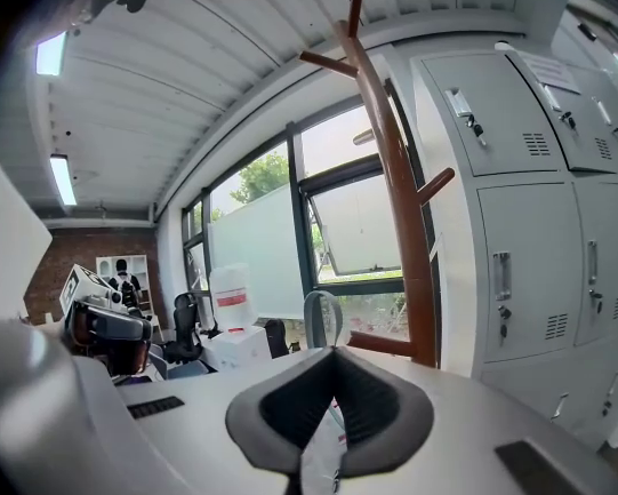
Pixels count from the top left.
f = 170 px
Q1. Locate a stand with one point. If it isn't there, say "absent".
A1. <395, 194>

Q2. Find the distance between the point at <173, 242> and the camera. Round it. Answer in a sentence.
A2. The point at <173, 242> sits about 2.8 m away.

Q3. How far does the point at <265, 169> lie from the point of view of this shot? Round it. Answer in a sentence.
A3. The point at <265, 169> sits about 1.8 m away.

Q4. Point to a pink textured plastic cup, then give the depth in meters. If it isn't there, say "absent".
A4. absent

